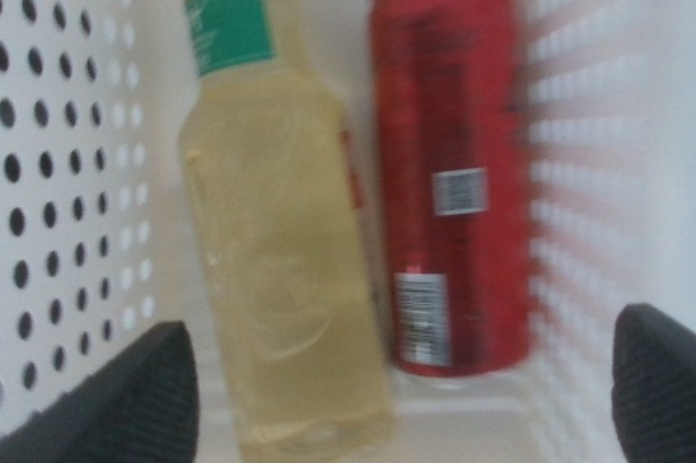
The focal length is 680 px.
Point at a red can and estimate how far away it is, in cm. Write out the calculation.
Position in the image: (453, 167)
Edge pixels: (379, 181), (527, 171)
Span in pixels = sqrt((527 - 379)^2 + (181 - 171)^2) = 148 px
Real span ≈ 5.3 cm
Depth = focal length * real span / span in pixels = 680 * 5.3 / 148 = 24.4 cm
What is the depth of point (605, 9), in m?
0.239
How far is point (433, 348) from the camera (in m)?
0.239
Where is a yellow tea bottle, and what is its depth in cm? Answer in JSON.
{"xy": [283, 251], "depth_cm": 22.1}
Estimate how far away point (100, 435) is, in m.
0.083
